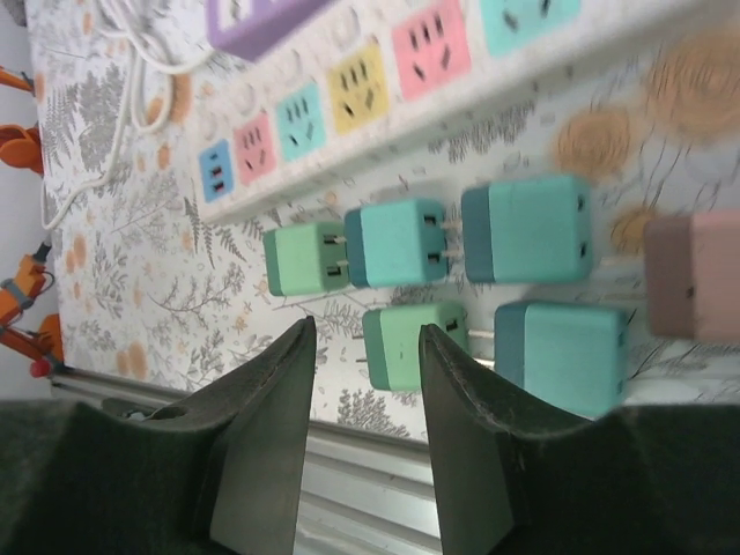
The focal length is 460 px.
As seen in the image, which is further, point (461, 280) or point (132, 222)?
point (132, 222)

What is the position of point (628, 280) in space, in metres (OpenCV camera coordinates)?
(0.100, 0.002, 0.176)

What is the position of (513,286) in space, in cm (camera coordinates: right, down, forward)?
(6.4, 0.5, 20.6)

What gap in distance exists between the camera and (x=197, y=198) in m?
0.313

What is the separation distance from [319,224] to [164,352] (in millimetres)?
262

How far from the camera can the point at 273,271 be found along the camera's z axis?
271 mm

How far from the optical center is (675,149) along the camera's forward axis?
164 millimetres

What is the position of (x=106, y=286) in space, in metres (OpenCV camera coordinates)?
(-0.296, 0.012, 0.504)

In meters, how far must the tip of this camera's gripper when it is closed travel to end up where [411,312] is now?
0.067

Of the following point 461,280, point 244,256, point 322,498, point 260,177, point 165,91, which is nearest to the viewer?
point 461,280

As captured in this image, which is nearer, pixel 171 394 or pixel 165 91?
pixel 165 91

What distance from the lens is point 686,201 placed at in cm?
16.3

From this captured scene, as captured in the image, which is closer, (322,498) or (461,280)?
(461,280)

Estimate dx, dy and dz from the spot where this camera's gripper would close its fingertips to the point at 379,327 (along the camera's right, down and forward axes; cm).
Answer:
(0.5, 0.6, 7.4)

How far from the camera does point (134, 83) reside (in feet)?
1.351

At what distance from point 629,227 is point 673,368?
0.182 feet

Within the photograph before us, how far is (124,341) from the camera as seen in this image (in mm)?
486

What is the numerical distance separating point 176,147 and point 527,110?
0.994 feet

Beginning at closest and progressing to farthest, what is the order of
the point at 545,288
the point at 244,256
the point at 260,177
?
the point at 545,288 < the point at 260,177 < the point at 244,256

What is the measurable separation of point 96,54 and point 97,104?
0.165ft

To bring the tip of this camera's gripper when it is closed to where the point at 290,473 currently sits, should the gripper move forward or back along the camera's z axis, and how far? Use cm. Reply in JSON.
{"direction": "back", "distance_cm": 4.6}

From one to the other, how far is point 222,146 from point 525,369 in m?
0.226

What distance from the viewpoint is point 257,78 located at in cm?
26.3

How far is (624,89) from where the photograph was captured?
172 mm

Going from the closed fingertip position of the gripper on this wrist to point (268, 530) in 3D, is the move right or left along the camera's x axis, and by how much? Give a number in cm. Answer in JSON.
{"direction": "left", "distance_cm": 1.7}

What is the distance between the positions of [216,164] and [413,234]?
15.8cm

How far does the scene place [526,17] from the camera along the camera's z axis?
164mm
